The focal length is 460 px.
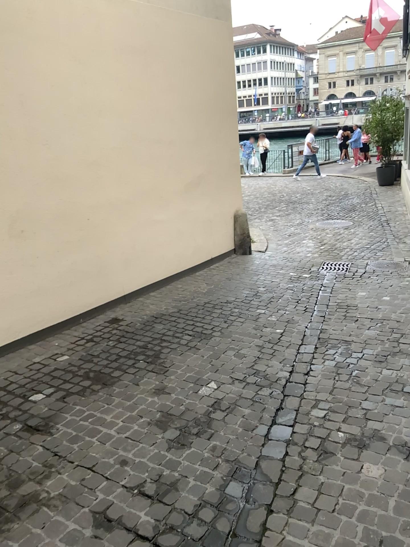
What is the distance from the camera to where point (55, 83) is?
13.2 ft

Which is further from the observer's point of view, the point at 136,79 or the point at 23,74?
the point at 136,79

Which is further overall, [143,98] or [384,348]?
[143,98]

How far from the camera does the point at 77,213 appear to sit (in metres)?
4.41

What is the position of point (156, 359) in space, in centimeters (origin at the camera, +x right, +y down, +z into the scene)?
(-39, 74, 368)

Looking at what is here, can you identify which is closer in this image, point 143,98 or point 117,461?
point 117,461

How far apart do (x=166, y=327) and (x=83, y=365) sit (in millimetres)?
983

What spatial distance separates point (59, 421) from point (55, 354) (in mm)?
1042

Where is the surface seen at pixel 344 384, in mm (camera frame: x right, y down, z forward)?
(956, 801, 3135)

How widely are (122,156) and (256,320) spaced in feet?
7.22

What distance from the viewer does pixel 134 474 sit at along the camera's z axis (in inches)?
92.2

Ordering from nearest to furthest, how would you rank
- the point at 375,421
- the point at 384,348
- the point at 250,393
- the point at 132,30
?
the point at 375,421
the point at 250,393
the point at 384,348
the point at 132,30

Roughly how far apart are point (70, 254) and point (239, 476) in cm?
281

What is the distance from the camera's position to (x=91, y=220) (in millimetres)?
4582

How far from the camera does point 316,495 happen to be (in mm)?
2141

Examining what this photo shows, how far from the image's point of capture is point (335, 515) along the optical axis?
6.63 feet

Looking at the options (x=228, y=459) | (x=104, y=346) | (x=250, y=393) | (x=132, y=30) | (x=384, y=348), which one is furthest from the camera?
(x=132, y=30)

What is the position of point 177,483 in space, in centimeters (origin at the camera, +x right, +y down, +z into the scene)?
(-13, 107, 227)

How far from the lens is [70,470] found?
239 cm

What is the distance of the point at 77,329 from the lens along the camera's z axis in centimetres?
434

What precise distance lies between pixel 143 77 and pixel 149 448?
3886 mm

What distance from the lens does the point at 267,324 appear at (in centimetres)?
430

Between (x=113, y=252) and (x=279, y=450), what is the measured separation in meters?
2.99
